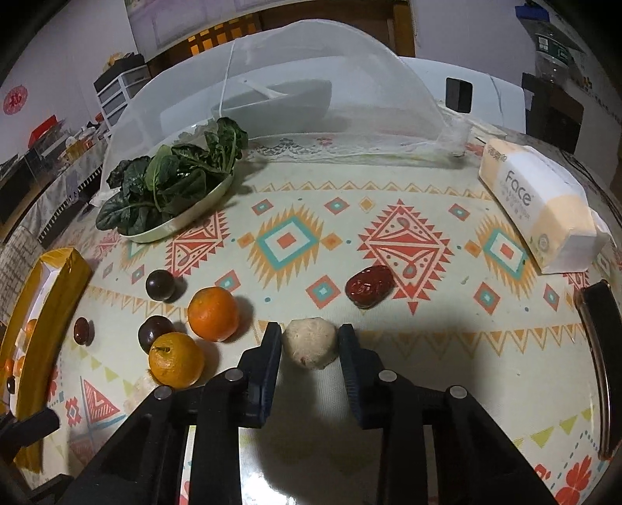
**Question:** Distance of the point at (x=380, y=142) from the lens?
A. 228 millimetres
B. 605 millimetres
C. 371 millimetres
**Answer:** A

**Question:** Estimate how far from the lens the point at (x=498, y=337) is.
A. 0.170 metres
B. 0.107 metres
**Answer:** B

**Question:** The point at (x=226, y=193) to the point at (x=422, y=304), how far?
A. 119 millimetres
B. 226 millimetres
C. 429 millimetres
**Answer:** B

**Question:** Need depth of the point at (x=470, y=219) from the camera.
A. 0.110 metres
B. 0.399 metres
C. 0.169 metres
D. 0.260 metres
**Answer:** C

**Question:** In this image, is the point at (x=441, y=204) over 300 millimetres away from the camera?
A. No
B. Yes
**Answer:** A

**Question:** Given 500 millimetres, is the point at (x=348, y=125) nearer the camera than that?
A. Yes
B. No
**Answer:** A

